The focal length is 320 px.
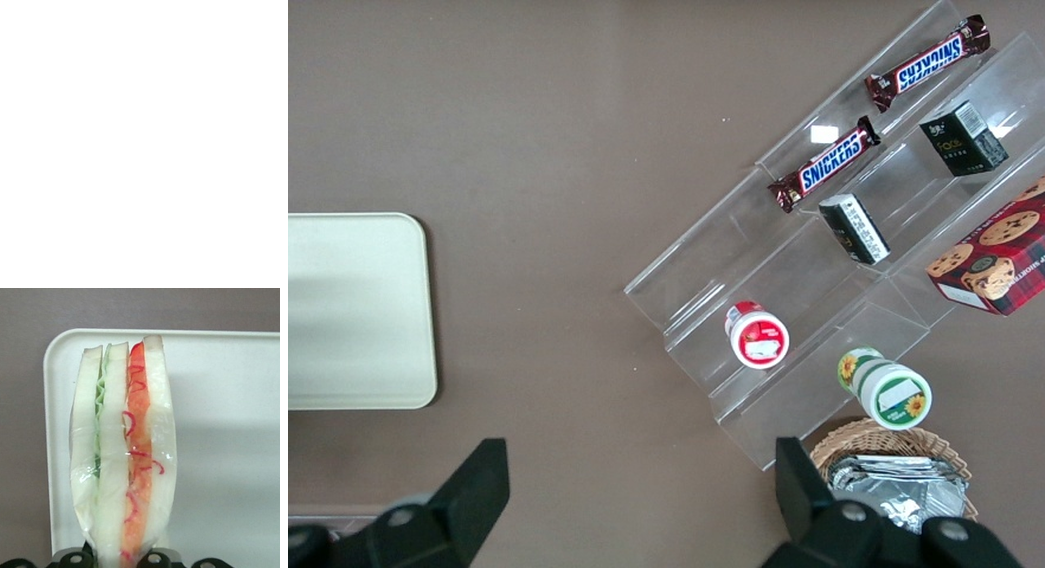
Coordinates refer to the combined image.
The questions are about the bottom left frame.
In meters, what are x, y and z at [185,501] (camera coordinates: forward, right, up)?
(0.319, 0.046, -0.075)

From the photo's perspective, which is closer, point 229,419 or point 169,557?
point 169,557

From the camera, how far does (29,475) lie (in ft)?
1.06

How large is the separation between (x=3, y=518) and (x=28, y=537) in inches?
1.27

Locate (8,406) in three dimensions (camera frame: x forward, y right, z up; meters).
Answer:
(0.312, -0.128, 0.021)

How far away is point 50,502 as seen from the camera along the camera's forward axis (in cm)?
32.0

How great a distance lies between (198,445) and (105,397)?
6.88 inches

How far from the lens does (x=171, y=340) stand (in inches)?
11.53

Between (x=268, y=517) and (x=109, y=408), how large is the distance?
0.25m

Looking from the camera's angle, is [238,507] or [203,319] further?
[238,507]

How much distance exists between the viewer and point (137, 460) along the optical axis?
0.13m

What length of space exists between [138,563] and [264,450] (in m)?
0.23

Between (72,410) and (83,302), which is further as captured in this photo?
(83,302)

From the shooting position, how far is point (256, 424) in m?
0.30

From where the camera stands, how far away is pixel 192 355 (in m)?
0.29

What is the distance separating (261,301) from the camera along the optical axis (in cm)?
28.5

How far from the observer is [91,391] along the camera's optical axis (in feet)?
0.52

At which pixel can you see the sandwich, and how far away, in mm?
(122, 470), 132 mm
